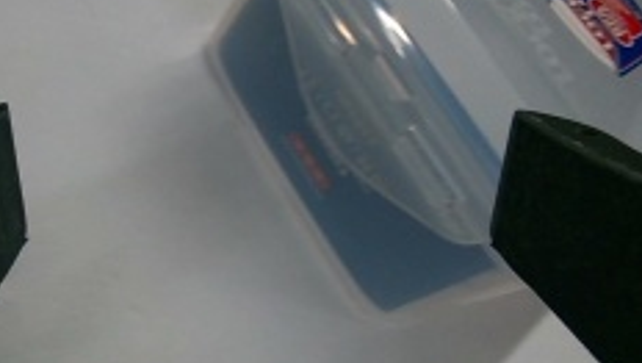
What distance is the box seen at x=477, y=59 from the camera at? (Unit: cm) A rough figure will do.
~16 cm

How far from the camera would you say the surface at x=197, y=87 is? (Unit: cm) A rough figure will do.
~19 cm

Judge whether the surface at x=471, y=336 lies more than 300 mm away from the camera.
no

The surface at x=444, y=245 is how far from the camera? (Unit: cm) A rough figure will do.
~16 cm

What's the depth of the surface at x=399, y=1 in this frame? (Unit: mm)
~154 mm

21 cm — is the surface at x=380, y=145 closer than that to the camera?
yes

